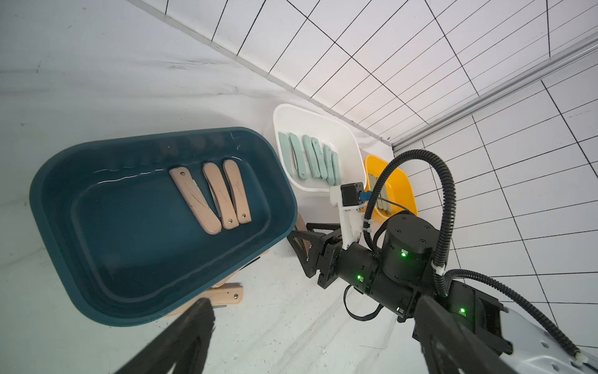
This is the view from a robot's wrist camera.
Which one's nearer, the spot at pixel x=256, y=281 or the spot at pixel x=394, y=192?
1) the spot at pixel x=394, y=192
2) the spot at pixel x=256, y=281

2

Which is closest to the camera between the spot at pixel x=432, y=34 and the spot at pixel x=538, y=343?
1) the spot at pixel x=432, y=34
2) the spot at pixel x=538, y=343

2

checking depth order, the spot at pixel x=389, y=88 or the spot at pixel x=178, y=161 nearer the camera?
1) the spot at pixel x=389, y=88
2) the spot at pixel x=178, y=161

2

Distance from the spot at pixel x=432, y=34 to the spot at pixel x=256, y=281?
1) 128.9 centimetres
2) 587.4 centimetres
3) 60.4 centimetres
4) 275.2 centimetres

3

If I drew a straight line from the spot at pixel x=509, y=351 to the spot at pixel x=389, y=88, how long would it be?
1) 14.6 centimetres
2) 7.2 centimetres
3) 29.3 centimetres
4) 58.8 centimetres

4

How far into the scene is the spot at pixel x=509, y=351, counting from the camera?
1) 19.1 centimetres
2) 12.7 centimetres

1

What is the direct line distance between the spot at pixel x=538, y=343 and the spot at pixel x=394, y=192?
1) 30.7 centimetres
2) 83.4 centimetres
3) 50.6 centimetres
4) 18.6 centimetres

3

